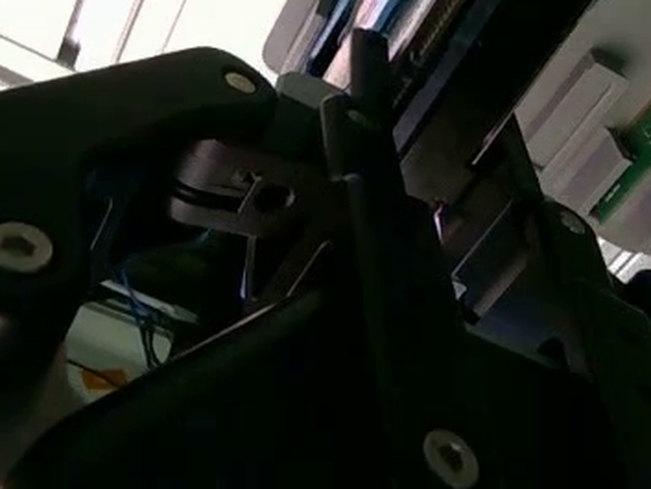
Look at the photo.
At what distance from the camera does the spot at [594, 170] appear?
30 cm
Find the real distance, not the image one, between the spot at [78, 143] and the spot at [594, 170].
26 cm
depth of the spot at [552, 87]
30 cm
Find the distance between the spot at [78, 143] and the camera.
9 cm
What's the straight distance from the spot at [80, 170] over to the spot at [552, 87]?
25 cm
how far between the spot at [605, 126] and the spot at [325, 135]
23 cm
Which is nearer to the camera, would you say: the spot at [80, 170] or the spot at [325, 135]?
The spot at [80, 170]
